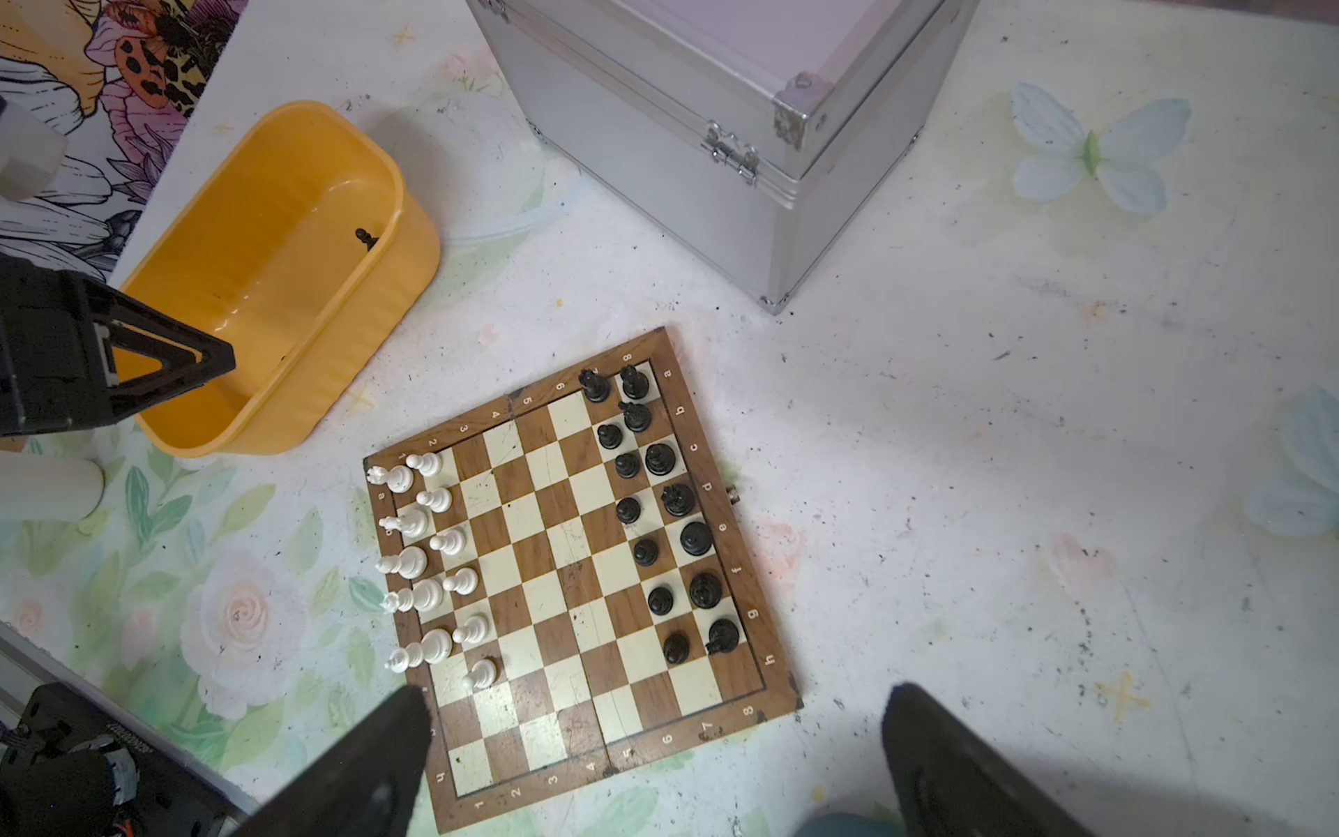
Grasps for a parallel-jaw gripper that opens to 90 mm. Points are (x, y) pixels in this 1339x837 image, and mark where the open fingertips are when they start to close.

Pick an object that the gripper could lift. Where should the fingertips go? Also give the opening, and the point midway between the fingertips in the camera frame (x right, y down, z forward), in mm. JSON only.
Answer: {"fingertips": [[377, 513], [446, 536]], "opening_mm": 57, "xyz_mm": [-168, 53, 322]}

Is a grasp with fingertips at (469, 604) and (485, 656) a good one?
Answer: Yes

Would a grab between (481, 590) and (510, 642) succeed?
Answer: No

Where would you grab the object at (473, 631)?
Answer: [[467, 603], [486, 656]]

